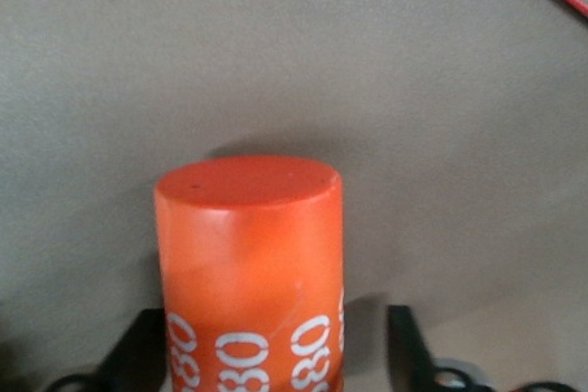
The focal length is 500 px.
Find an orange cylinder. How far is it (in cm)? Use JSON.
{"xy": [248, 223], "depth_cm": 10.5}
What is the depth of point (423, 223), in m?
0.157
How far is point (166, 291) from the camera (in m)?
0.120
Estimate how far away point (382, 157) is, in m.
0.151
